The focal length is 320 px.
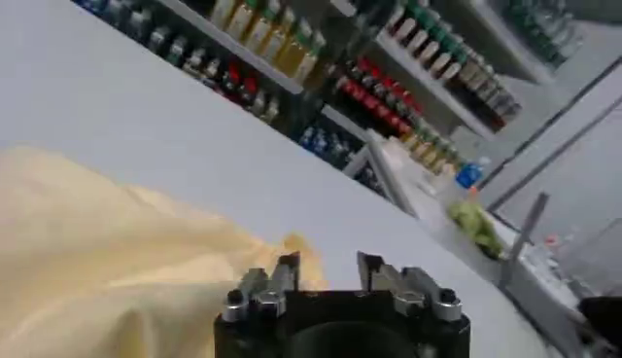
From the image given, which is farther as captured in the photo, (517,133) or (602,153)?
(602,153)

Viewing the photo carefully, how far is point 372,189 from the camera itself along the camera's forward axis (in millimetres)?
1594

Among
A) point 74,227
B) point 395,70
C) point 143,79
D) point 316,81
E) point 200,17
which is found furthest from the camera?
point 395,70

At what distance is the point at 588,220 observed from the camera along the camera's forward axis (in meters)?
2.48

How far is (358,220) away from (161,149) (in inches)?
13.01

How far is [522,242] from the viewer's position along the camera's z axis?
2.641 feet

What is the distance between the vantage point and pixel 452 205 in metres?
1.07

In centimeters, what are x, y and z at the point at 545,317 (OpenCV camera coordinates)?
(60.3, 34.7, 82.1)

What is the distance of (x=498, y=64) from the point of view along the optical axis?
5.549ft

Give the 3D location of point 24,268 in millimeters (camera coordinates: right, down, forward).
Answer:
(-169, 50, 187)

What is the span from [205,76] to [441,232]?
3.315ft

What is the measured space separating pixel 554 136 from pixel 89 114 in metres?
2.77

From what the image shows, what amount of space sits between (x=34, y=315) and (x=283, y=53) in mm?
1230

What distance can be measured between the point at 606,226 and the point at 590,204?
187mm

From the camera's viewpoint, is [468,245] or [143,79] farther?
[468,245]

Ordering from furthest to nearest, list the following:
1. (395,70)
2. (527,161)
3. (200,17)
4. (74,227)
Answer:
(527,161)
(395,70)
(200,17)
(74,227)

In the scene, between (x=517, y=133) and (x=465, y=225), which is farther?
(x=517, y=133)

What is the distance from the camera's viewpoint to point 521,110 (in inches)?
61.74

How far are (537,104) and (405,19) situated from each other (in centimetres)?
91.2

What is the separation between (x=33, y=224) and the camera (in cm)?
20.4

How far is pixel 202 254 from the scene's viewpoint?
0.883 ft

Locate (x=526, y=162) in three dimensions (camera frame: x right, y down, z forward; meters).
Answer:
(1.591, -0.150, 2.366)

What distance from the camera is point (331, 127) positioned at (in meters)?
1.62
